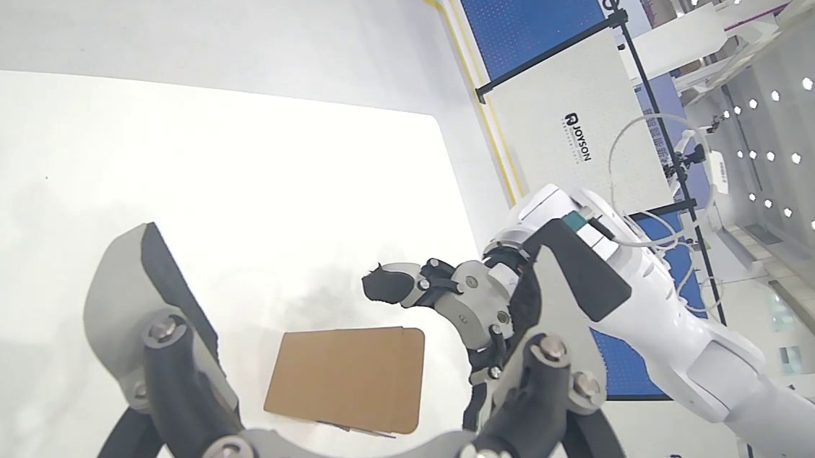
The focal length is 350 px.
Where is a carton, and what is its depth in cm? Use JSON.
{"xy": [350, 378], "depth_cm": 27.9}
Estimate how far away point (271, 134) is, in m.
0.44
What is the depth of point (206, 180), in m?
0.35
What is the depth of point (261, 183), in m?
0.41
